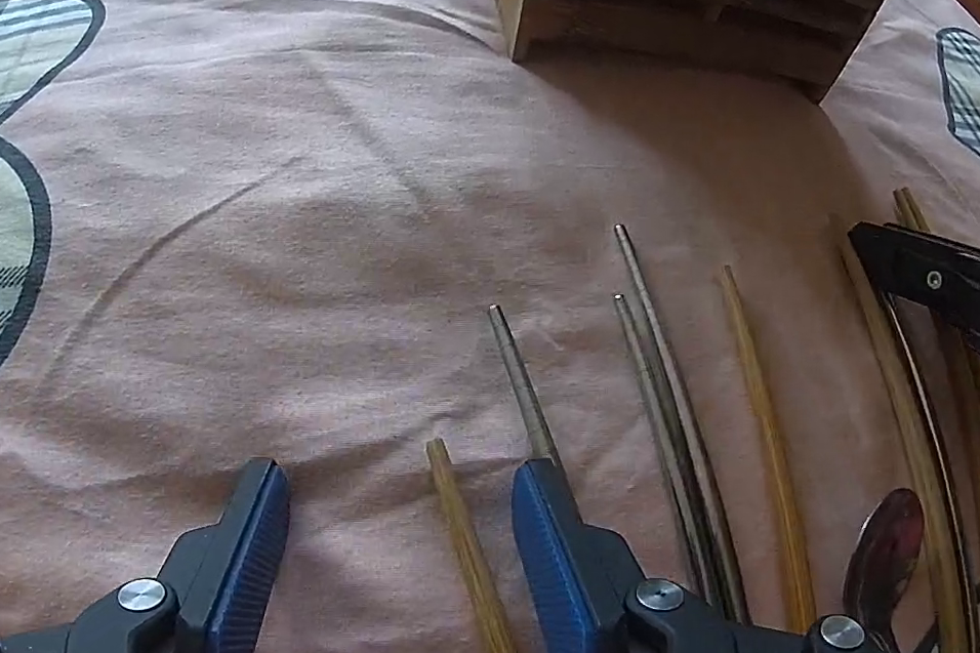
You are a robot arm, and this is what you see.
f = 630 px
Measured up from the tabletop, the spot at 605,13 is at 0.7 in.
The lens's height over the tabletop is 4.9 in.
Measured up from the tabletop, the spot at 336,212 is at 0.0 in.
